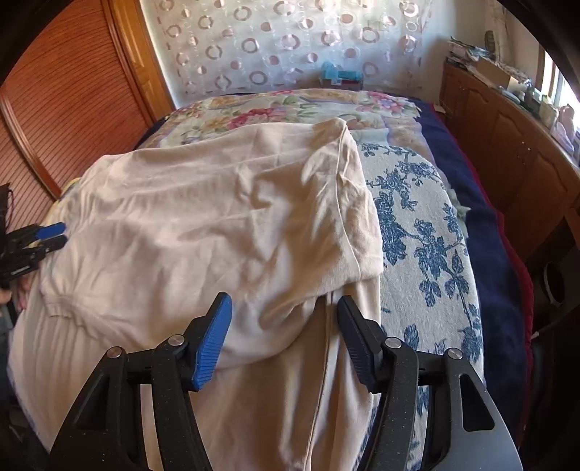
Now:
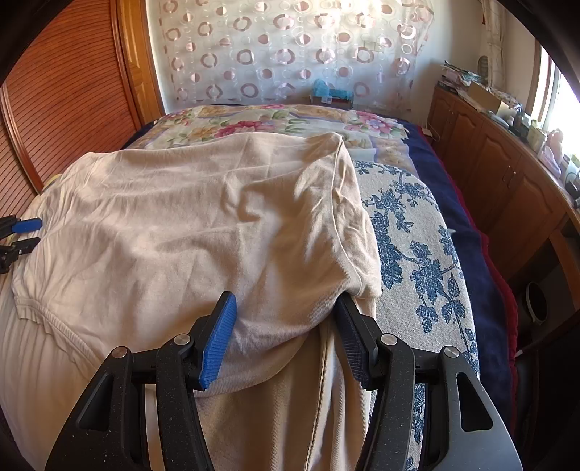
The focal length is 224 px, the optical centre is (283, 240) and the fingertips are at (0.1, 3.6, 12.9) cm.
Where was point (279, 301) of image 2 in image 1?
[289, 276]
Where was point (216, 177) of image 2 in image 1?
[229, 169]
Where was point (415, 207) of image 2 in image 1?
[420, 186]
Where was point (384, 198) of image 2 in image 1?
[389, 178]
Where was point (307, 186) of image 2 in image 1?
[313, 172]
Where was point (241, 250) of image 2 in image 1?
[254, 234]
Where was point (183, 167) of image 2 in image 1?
[198, 162]
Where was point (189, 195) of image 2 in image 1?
[205, 187]
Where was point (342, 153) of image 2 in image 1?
[345, 138]
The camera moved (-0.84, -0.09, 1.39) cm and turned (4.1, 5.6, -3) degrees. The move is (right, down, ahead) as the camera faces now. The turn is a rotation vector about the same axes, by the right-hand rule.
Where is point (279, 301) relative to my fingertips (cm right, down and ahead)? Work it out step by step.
Same point in image 1: (289, 276)
Lens distortion: small
Corrected for the turn = (289, 276) rotated by (-4.1, -5.6, 3) degrees = (265, 292)
Shift in x = 265 − 279 = -14 px
Pixels from centre = 265 − 283 = -18 px
Depth = (focal length × move right − pixels from centre × move ahead) / shift = (224 × (-0.84) − (-18) × 1.39) / (-14) = (-188.16 − (-25.02)) / (-14) = -163.14 / (-14) = 11.7 cm
Right of the camera = (x − centre x) × depth / focal length = (279 − 283) × 11.7 / 224 = -0.2 cm
Down from the camera = (y − centre y) × depth / focal length = (301 − 240) × 11.7 / 224 = 3.2 cm
Offset = (right, down, depth) − fingertips = (-0.2, 3.2, 11.7) − (0.1, 3.6, 12.9) = (-0.3, -0.4, -1.2) cm
Between the fingers? yes
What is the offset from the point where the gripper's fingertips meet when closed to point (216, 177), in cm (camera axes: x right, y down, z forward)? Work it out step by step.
Same point in image 1: (229, 169)
Lens distortion: small
Corrected for the turn = (229, 169) rotated by (-4.1, -5.6, 3) degrees = (210, 181)
Shift in x = 210 − 216 = -6 px, too small to triangulate
Estimated depth ≈ 18.7 cm
Right of the camera ≈ -5.9 cm
Down from the camera ≈ -5.6 cm
Offset = (right, down, depth) − fingertips = (-5.9, -5.6, 18.7) − (0.1, 3.6, 12.9) = (-6.0, -9.2, 5.8) cm
Between the fingers? no
